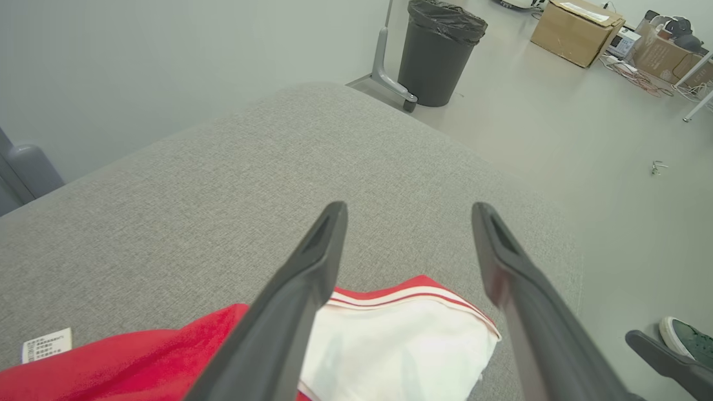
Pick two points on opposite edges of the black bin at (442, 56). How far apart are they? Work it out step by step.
True size ≈ 23.4 cm
Edges: (406, 37), (463, 67)
Size in pixels = sqrt((463 - 406)^2 + (67 - 37)^2) = 64 px
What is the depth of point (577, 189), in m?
1.206
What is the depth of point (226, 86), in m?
0.689
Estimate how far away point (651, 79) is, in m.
2.325
